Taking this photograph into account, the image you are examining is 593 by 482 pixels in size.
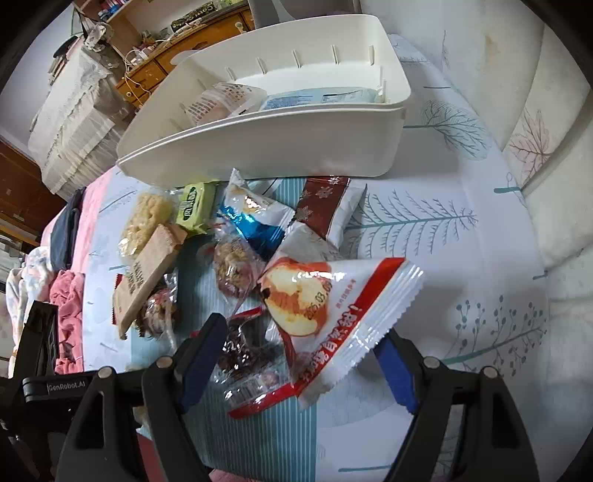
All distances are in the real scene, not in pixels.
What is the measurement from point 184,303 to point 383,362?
7.42 inches

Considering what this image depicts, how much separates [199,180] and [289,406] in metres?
0.24

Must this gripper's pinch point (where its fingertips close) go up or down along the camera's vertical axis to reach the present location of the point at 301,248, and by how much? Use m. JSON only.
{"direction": "up", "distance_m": 0.040}

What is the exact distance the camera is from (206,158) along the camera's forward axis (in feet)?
0.59

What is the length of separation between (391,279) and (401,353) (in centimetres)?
3.2

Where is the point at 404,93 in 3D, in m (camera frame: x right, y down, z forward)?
(0.067, -0.101, 0.105)

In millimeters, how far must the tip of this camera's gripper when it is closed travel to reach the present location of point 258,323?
57

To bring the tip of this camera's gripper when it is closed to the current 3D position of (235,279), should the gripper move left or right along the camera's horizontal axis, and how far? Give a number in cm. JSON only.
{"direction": "left", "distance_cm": 4.6}

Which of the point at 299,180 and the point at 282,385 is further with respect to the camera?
the point at 299,180

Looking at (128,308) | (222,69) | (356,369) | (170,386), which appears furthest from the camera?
(222,69)

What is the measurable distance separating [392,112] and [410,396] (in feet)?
0.46

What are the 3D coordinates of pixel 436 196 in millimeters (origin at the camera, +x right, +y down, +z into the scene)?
(122, -51, 168)

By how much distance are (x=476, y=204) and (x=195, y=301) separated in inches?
10.99

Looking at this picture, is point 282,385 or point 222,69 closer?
point 282,385

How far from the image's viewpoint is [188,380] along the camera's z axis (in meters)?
0.07

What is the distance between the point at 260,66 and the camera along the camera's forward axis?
10.66 inches

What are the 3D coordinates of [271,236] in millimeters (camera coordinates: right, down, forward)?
(-21, -14, 178)

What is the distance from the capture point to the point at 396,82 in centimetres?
12.5

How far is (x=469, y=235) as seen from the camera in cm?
15.1

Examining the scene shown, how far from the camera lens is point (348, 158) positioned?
0.16 meters

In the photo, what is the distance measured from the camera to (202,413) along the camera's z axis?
16.8 centimetres

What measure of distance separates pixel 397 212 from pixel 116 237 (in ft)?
1.26

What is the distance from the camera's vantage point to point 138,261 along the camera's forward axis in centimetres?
20.1

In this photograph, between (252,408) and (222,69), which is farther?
(222,69)

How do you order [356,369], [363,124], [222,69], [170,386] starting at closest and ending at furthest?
[170,386] → [363,124] → [356,369] → [222,69]

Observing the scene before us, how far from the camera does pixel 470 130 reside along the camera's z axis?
0.17 metres

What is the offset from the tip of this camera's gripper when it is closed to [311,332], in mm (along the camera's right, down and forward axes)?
(5, -2, -30)
